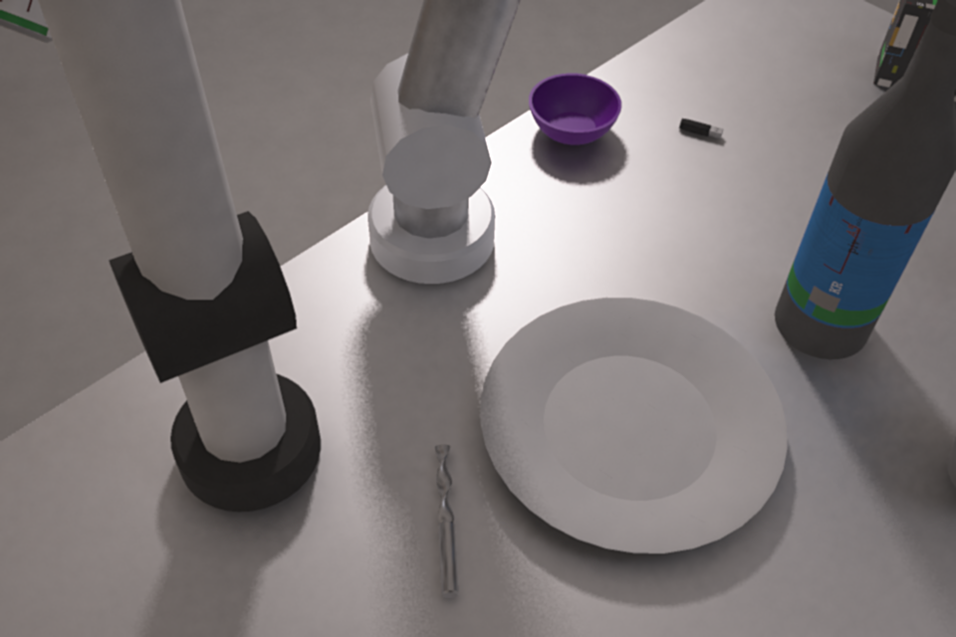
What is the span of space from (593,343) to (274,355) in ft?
0.825

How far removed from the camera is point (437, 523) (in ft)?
2.262

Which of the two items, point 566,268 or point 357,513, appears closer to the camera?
point 357,513

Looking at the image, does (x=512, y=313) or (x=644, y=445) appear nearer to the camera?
(x=644, y=445)

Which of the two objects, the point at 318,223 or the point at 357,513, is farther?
the point at 318,223

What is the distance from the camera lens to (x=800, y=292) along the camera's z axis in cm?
75.9

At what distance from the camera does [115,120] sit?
0.463 metres

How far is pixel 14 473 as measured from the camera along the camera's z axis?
709 mm

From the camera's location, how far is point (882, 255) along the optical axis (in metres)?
0.693

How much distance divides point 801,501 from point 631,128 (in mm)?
414

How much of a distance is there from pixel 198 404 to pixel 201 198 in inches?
6.76

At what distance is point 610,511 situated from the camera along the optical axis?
68.8cm

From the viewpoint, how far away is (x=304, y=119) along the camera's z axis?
2043mm

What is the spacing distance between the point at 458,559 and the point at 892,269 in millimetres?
370

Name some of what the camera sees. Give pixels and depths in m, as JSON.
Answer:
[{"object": "plate", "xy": [633, 425], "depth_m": 0.739}]

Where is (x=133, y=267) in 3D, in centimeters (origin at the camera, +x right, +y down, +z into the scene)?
(-19.2, -2.9, 55.2)

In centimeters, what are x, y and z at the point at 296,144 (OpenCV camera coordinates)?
(-36.6, -35.0, 199.3)

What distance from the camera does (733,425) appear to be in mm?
735
